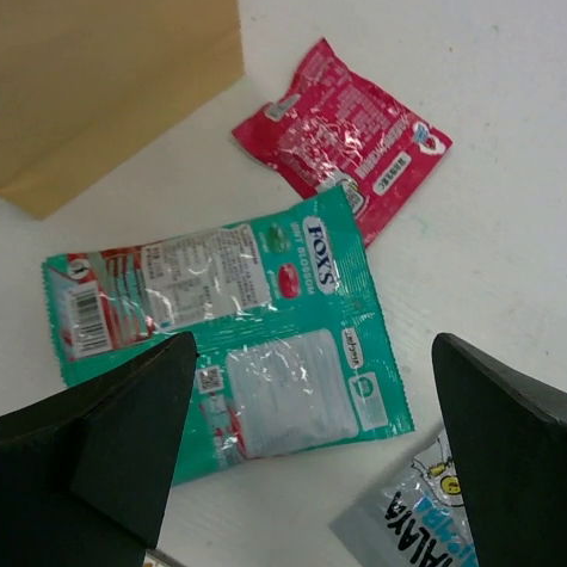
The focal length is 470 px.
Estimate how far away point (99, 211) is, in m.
0.268
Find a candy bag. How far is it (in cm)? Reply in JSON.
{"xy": [407, 523], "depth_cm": 24.9}
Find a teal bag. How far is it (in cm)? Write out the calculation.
Location: (275, 296)
Opposite edges: (197, 232), (251, 459)
Apparent size = sqrt((251 - 197)^2 + (459 - 232)^2) = 233 px
Physical size ≈ 12.1 cm
Depth = focal length * physical size / apparent size = 470 * 12.1 / 233 = 24.4 cm
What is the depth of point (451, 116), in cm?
29.5
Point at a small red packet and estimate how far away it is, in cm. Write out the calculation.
Location: (336, 131)
Opposite edges: (287, 94), (410, 195)
Apparent size = sqrt((410 - 287)^2 + (195 - 94)^2) = 159 px
Physical size ≈ 9.5 cm
Depth = focal length * physical size / apparent size = 470 * 9.5 / 159 = 28.1 cm
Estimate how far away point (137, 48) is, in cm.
20.6
